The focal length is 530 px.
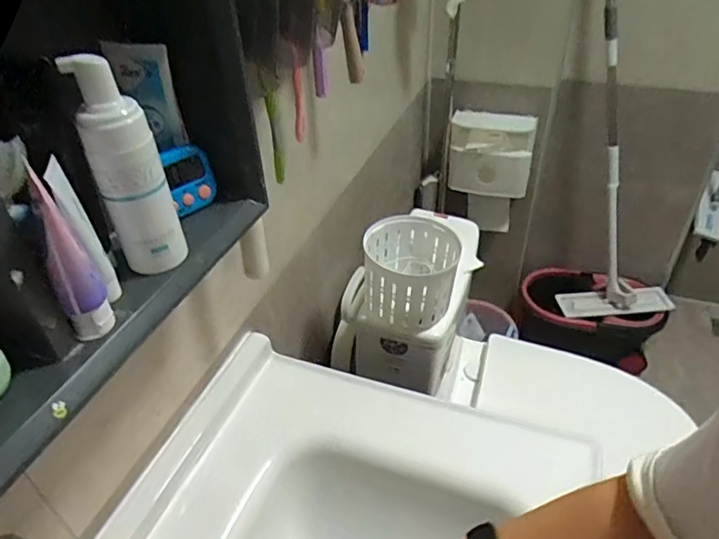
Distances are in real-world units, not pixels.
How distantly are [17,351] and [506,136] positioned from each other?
54.78 inches

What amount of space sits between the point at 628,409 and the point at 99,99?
1.262 meters

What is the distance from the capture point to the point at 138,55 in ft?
1.360

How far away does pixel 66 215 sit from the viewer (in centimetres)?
34.6

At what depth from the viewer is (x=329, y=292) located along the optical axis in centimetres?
107.5

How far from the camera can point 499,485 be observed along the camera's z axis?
0.657m

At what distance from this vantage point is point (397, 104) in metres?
1.323

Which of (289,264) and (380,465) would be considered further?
(289,264)

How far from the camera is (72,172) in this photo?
0.365m

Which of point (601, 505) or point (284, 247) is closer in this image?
point (601, 505)

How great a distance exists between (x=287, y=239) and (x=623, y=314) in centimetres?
125.7

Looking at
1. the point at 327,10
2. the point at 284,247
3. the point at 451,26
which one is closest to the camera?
the point at 327,10

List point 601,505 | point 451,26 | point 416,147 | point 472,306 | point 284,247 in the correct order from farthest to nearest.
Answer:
point 472,306
point 416,147
point 451,26
point 284,247
point 601,505

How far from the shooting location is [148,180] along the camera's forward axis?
1.259 feet

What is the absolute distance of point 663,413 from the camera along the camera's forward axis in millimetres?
1197

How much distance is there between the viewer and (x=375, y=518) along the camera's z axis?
70.6 cm

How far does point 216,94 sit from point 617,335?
1.603 meters

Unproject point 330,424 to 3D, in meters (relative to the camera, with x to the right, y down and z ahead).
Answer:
(-0.039, 0.208, 0.715)

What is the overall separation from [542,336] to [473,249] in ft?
2.199

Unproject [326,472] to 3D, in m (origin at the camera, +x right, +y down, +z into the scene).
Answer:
(-0.044, 0.270, 0.708)

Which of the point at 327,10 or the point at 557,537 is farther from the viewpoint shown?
the point at 327,10

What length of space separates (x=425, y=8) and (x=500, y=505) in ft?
3.206

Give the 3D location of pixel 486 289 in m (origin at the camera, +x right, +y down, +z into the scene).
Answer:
(0.431, 0.069, 1.805)
